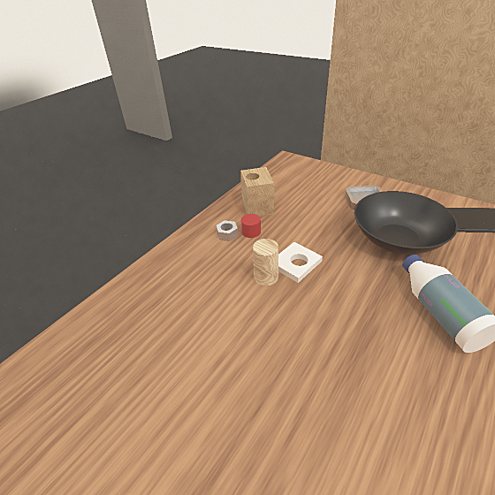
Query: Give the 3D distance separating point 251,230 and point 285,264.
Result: 11.0 centimetres
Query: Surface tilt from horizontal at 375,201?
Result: 59 degrees
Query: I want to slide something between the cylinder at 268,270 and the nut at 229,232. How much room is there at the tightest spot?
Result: 10.1 centimetres
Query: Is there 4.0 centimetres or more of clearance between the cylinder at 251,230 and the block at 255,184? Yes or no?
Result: no
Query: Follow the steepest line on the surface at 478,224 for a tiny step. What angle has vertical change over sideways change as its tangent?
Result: 1 degree
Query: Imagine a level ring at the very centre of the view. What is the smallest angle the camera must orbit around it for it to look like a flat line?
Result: 41 degrees
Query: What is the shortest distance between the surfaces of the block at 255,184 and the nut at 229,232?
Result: 4.5 centimetres
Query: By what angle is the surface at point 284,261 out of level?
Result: 0 degrees
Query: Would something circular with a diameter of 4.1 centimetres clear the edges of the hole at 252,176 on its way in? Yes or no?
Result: no
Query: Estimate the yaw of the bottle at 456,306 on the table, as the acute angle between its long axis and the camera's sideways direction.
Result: 74 degrees
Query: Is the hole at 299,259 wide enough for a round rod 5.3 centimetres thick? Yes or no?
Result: no
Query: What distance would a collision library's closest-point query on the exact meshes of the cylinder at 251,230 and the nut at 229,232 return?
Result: 1.0 centimetres
